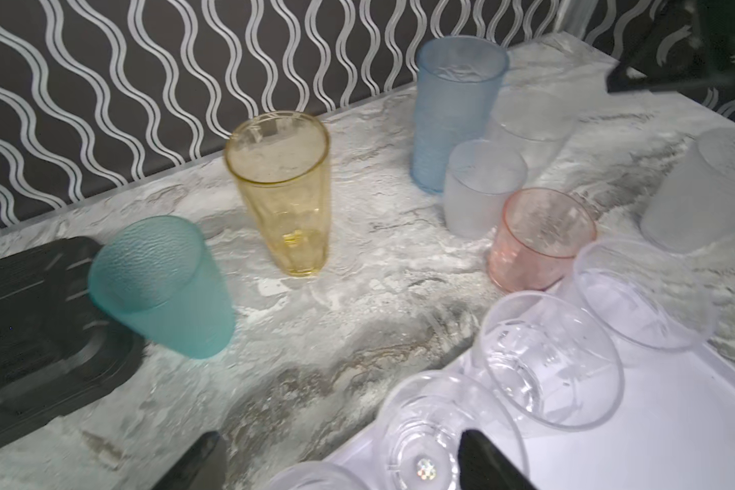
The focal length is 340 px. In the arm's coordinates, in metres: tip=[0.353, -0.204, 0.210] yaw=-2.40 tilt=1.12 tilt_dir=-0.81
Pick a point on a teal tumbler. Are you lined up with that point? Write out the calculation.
Teal tumbler: at (163, 242)
Where the gripper would land if lowered straight down: (352, 489)
Offset right in the picture ≈ -0.148 m
Offset up in the picture ≈ 0.156 m
Picture right, in the arm's axes = (cos(yaw), sin(yaw)) = (cos(-2.40), sin(-2.40)) = (-0.737, -0.675)
Picture up, in the arm's axes = (-sin(yaw), cos(yaw)) = (0.675, -0.737)
Move = offset right × picture right + offset up × picture up = -0.148 × (-0.737, -0.675) + 0.156 × (0.675, -0.737) = (0.214, -0.015) m
Goal = tip + move = (0.353, -0.204) + (0.214, -0.015) = (0.567, -0.219) m
Distance to move = √(0.214² + (-0.015)²) = 0.215 m
Lined up (within 0.02 m)? 0.215 ≥ 0.02, so no
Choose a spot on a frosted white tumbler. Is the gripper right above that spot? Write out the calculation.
Frosted white tumbler: at (471, 216)
Where the gripper would land if lowered straight down: (352, 489)
Offset right in the picture ≈ 0.122 m
Offset up in the picture ≈ 0.219 m
Picture right, in the arm's axes = (cos(yaw), sin(yaw)) = (cos(-2.40), sin(-2.40)) = (-0.737, -0.675)
Picture up, in the arm's axes = (-sin(yaw), cos(yaw)) = (0.675, -0.737)
Move = offset right × picture right + offset up × picture up = 0.122 × (-0.737, -0.675) + 0.219 × (0.675, -0.737) = (0.058, -0.244) m
Goal = tip + move = (0.353, -0.204) + (0.058, -0.244) = (0.411, -0.448) m
Distance to move = √(0.058² + (-0.244)²) = 0.251 m
Lined up (within 0.02 m)? 0.251 ≥ 0.02, so no
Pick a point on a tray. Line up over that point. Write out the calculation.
Tray: at (698, 487)
Where the gripper would land if lowered straight down: (352, 489)
Offset right in the picture ≈ 0.247 m
Offset up in the picture ≈ 0.007 m
Picture right, in the arm's axes = (cos(yaw), sin(yaw)) = (cos(-2.40), sin(-2.40)) = (-0.737, -0.675)
Picture up, in the arm's axes = (-sin(yaw), cos(yaw)) = (0.675, -0.737)
Move = offset right × picture right + offset up × picture up = 0.247 × (-0.737, -0.675) + 0.007 × (0.675, -0.737) = (-0.177, -0.172) m
Goal = tip + move = (0.353, -0.204) + (-0.177, -0.172) = (0.176, -0.376) m
Distance to move = √((-0.177)² + (-0.172)²) = 0.247 m
Lined up to begin with (within 0.02 m)? 0.247 ≥ 0.02, so no
